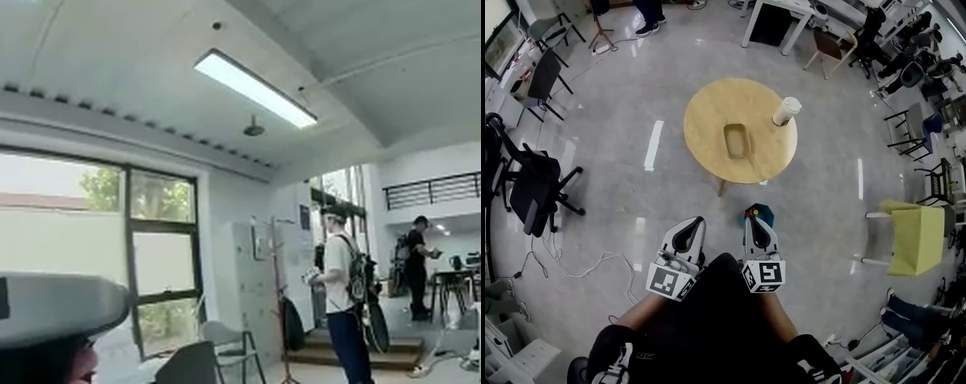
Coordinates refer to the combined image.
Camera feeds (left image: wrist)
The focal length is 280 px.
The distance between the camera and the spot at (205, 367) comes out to 5.7 ft.
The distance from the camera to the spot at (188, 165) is 12.4 ft.
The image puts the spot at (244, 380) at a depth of 9.0 ft.
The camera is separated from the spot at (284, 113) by 8.2 ft.
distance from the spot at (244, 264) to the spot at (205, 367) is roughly 5.8 ft
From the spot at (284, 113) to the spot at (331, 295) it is 5.3 ft.
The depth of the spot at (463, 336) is 7.5 ft.
